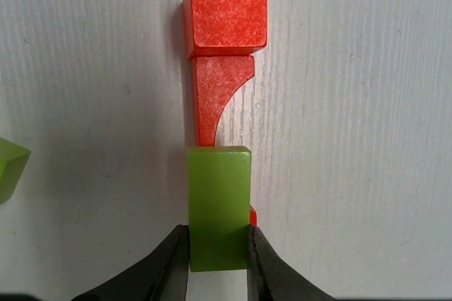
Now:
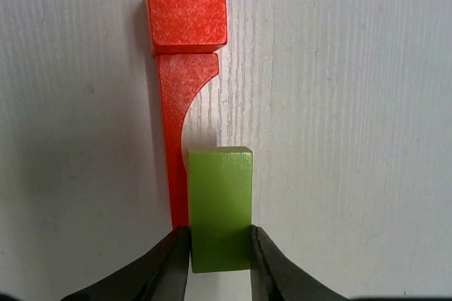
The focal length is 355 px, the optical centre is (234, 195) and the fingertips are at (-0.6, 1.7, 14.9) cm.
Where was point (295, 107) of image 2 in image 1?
[327, 110]
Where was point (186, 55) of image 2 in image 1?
[223, 57]
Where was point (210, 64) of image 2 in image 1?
[246, 67]
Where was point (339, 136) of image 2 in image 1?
[371, 140]
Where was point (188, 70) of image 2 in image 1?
[224, 73]
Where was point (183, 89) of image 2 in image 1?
[219, 91]
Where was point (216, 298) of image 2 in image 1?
[233, 299]
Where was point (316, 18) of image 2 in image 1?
[352, 21]
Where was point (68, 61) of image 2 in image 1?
[107, 62]
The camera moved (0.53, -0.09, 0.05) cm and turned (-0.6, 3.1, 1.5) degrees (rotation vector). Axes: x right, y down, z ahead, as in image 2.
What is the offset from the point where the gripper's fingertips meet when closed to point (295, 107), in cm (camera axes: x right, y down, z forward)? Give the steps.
Same point in image 1: (327, 110)
Lens distortion: small
With the camera's turn undone = (327, 110) rotated by (0.6, -3.1, -1.5) degrees = (305, 105)
Parallax in x = 305 - 295 = 10 px
Pixels from centre = 305 - 234 = 71 px
Depth = (focal length · move right - pixels from centre · move ahead) / parallax = (355 · 0.53 - 71 · 0.05) / 10 = (188.15 - 3.55) / 10 = 184.6 / 10 = 18.5 cm
Right of the camera = (x - centre x) · depth / focal length = (295 - 234) · 18.5 / 355 = 3.2 cm
Down from the camera = (y - centre y) · depth / focal length = (107 - 195) · 18.5 / 355 = -4.6 cm
Offset = (right, down, depth) - fingertips = (3.2, -4.6, 18.5) - (-0.6, 1.7, 14.9) = (3.8, -6.3, 3.6) cm
Between the fingers? no
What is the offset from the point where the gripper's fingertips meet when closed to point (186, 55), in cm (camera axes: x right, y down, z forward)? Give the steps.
Same point in image 1: (223, 57)
Lens distortion: small
With the camera's turn undone = (223, 57) rotated by (0.6, -3.1, -1.5) degrees = (200, 53)
Parallax in x = 200 - 186 = 14 px
Pixels from centre = 200 - 234 = -34 px
Depth = (focal length · move right - pixels from centre · move ahead) / parallax = (355 · 0.53 - (-34) · 0.05) / 14 = (188.15 - (-1.7)) / 14 = 189.85 / 14 = 13.6 cm
Right of the camera = (x - centre x) · depth / focal length = (186 - 234) · 13.6 / 355 = -1.8 cm
Down from the camera = (y - centre y) · depth / focal length = (55 - 195) · 13.6 / 355 = -5.4 cm
Offset = (right, down, depth) - fingertips = (-1.8, -5.4, 13.6) - (-0.6, 1.7, 14.9) = (-1.2, -7.1, -1.3) cm
Between the fingers? no
